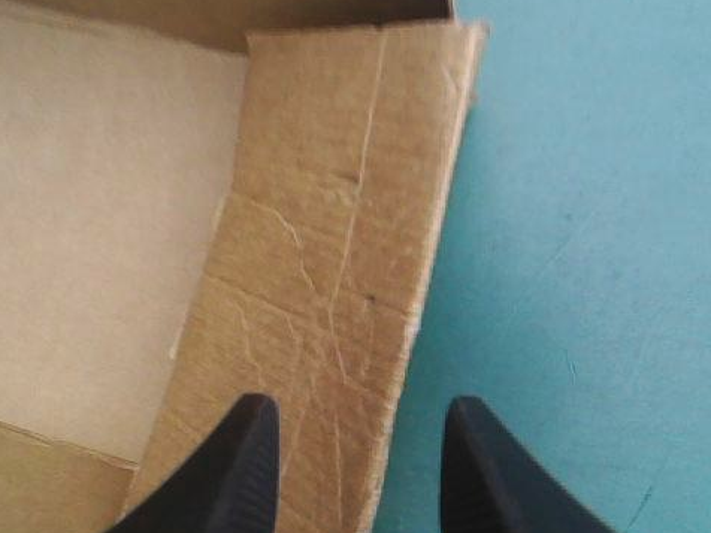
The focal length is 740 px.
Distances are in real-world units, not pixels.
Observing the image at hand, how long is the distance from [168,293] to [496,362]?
13.1 cm

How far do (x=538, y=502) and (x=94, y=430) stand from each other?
24.6 cm

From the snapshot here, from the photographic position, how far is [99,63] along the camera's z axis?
0.30m

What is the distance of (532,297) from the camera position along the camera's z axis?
0.914 feet

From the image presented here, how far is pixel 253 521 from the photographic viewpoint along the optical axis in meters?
0.10

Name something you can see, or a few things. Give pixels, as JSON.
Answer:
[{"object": "creased wall", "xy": [324, 230]}]

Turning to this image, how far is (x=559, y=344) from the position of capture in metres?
0.28

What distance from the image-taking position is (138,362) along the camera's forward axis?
29.5cm

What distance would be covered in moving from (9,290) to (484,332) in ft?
0.63

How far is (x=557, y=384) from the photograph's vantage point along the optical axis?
10.84 inches

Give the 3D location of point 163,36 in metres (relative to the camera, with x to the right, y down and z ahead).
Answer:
(-0.077, -0.092, 0.296)

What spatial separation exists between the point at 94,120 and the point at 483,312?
17.4cm

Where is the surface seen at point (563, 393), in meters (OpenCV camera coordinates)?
(0.077, 0.047, 0.275)

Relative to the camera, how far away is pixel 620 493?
0.27 m

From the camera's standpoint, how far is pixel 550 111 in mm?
283
